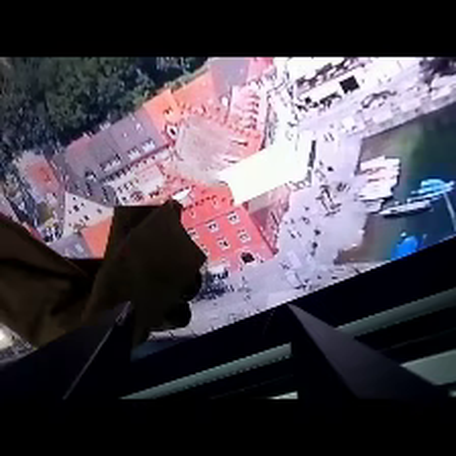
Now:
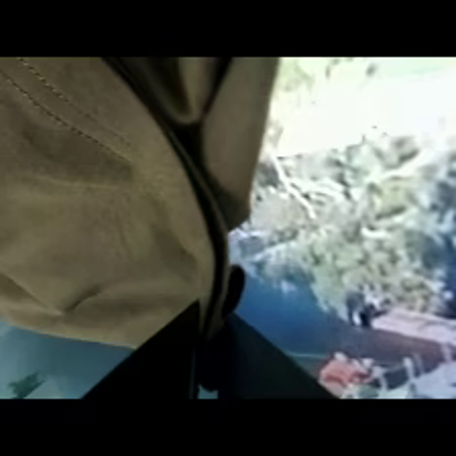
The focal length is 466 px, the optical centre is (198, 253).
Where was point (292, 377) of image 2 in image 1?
on the gripper
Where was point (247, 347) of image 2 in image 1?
on the gripper
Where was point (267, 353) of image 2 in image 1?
on the gripper
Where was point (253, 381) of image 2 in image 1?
on the gripper
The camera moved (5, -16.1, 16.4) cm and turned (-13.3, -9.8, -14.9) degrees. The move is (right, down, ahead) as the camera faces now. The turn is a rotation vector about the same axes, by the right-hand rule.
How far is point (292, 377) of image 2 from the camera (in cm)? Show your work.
In image 1: it moves with the camera, so can't triangulate
Estimated depth ≈ 10.8 cm
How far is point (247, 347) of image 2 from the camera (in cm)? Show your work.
In image 1: it moves with the camera, so can't triangulate
Estimated depth ≈ 12.6 cm
